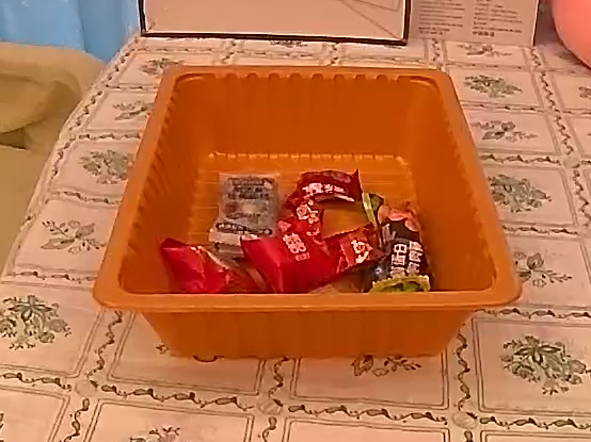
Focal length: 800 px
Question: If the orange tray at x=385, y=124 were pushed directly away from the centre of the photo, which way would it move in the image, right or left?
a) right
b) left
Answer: a

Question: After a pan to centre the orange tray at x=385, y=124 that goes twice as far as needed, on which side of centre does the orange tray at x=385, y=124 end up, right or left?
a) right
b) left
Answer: b

